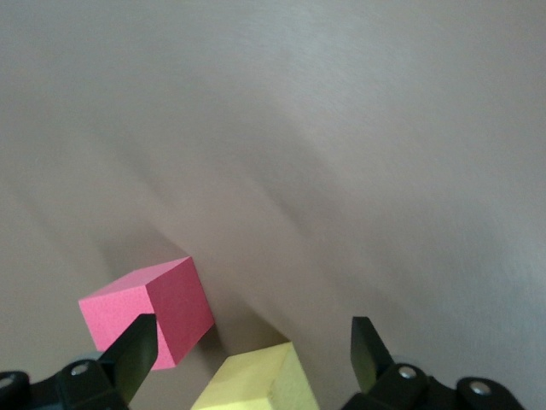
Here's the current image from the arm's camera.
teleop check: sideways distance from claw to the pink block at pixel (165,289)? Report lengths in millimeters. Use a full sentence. Measured left/right from the fingertips, the pink block at pixel (165,289) sits 68 mm left.
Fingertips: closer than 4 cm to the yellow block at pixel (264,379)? no
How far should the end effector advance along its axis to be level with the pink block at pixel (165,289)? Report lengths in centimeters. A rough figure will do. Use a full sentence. The approach depth from the fingertips to the pink block at pixel (165,289) is about 7 cm.
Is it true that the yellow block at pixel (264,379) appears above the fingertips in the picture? No.
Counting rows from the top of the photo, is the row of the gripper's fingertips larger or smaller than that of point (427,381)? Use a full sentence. The row number is smaller for the gripper's fingertips.
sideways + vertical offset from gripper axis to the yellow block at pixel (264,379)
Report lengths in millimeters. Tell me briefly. You'd move 3 mm right and 58 mm down.
